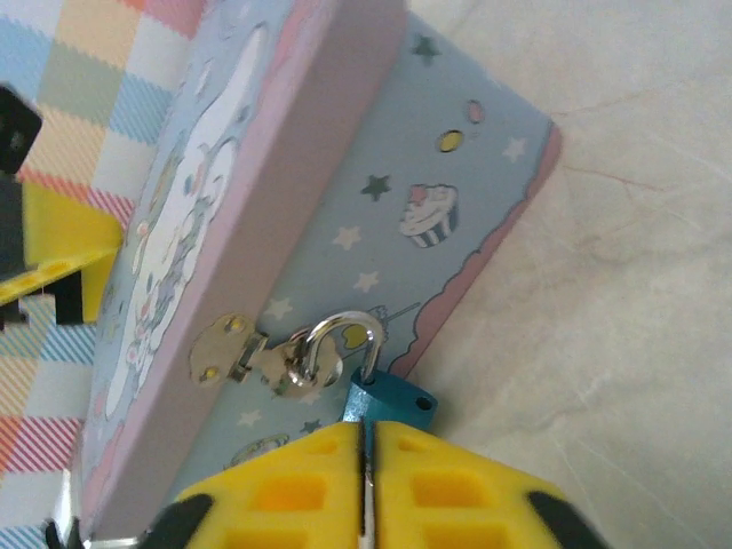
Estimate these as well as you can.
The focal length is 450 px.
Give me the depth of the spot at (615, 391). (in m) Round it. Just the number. 0.10
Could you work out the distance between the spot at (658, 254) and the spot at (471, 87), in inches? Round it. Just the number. 2
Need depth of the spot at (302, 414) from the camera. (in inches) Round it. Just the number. 5
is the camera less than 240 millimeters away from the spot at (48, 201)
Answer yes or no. Yes
